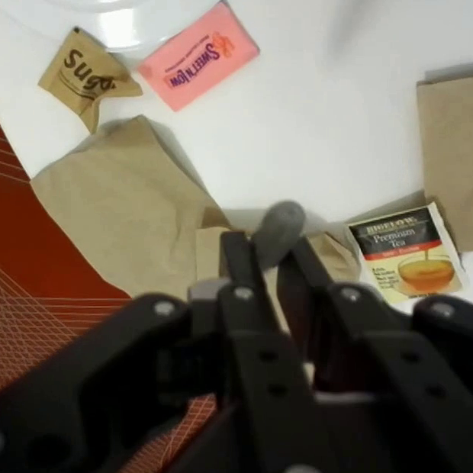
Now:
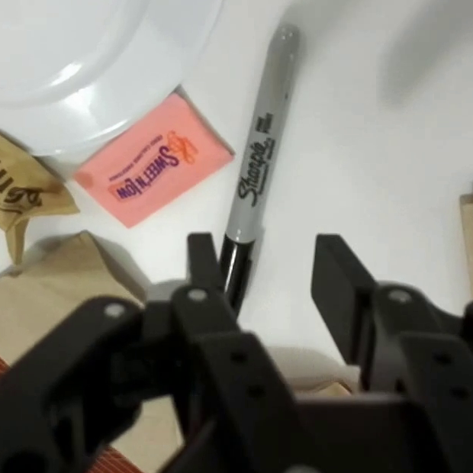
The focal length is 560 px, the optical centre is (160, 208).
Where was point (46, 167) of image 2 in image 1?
[117, 61]
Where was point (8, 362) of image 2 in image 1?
[67, 229]
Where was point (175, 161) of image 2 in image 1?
[216, 55]
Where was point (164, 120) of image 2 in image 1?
[211, 23]
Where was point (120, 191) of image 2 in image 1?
[172, 80]
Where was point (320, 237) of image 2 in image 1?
moved
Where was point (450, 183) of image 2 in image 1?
[410, 71]
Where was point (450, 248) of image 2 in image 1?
[409, 121]
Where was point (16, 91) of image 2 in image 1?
[101, 0]
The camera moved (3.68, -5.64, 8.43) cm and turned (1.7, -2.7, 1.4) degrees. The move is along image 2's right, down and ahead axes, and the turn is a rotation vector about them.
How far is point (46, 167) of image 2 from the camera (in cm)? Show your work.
In image 1: (117, 61)
Lens distortion: small
With the camera's turn undone = (117, 61) rotated by (-1.7, 2.7, -1.4) degrees = (140, 80)
Disparity in x = 140 − 46 = 94 px
Pixels from centre = 140 − 160 = -20 px
Depth = (focal length × move right − pixels from centre × move ahead) ÷ disparity = (560 × 3.68 − (-20) × 8.43) ÷ 94 = (2060.8 − (-168.6)) ÷ 94 = 2229.4 ÷ 94 = 23.7 cm
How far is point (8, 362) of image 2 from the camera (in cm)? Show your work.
In image 1: (67, 229)
Lens distortion: small
With the camera's turn undone = (67, 229) rotated by (-1.7, 2.7, -1.4) degrees = (95, 247)
Disparity in y = 247 − 362 = -115 px
Pixels from centre = 247 − 208 = 39 px
Depth = (focal length × move down − pixels from centre × move ahead) ÷ disparity = (560 × (-5.64) − 39 × 8.43) ÷ (-115) = (-3158.4 − 328.77) ÷ (-115) = -3487.17 ÷ (-115) = 30.3 cm
